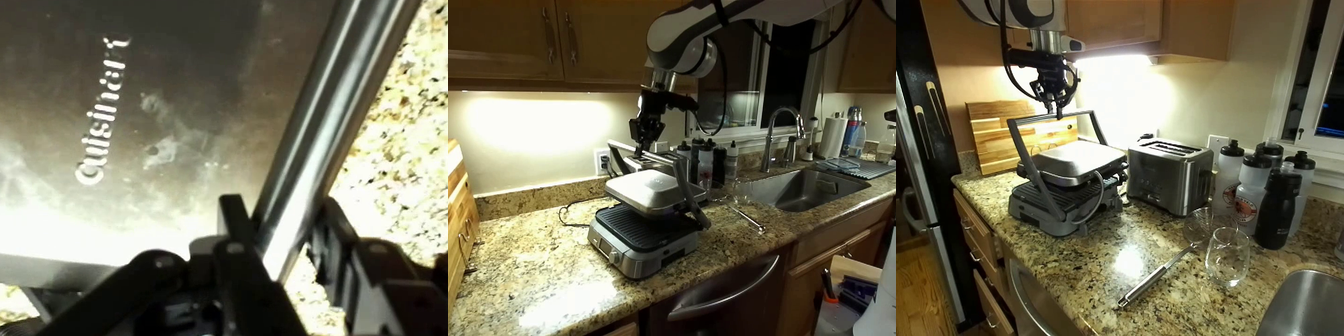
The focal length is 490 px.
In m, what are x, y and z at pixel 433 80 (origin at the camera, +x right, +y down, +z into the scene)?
(0.211, -0.088, 0.518)

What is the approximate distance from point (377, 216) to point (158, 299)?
530 millimetres

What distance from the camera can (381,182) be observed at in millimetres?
573

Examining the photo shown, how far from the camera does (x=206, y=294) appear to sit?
4.65 inches

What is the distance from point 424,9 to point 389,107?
0.322 ft

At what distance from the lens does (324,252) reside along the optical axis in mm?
156

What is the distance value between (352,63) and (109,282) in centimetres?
8.4

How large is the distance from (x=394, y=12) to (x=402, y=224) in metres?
0.528

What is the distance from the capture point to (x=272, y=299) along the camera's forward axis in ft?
0.323

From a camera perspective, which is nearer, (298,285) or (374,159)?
(374,159)

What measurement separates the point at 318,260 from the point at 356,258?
3.3 centimetres

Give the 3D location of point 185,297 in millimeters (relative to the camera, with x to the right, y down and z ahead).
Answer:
(-9, 31, 117)

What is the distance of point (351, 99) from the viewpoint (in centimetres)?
13.8

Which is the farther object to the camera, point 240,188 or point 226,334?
point 240,188

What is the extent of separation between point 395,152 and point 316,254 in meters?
0.424

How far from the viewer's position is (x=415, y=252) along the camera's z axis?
645mm

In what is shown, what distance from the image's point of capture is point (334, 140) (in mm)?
143

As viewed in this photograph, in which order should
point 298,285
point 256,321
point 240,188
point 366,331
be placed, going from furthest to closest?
point 298,285 > point 240,188 > point 366,331 > point 256,321

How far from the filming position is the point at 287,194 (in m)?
0.152

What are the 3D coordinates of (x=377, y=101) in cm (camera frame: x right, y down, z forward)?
(15.6, -6.7, 51.7)

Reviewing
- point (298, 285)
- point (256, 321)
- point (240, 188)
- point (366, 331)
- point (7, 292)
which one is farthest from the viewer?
point (298, 285)

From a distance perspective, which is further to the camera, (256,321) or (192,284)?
(192,284)

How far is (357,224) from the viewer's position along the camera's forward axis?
1.968ft
